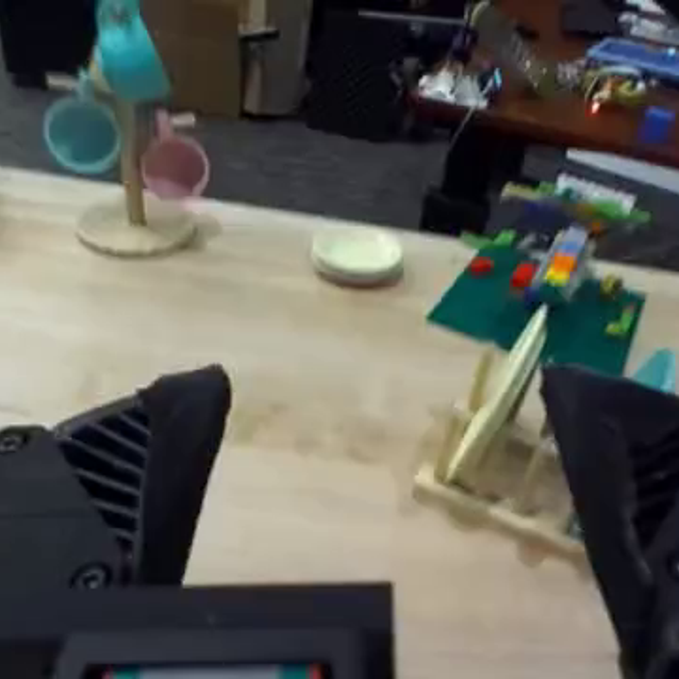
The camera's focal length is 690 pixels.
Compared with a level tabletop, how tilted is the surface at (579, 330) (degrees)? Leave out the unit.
1
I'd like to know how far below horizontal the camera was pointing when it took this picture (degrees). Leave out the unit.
38
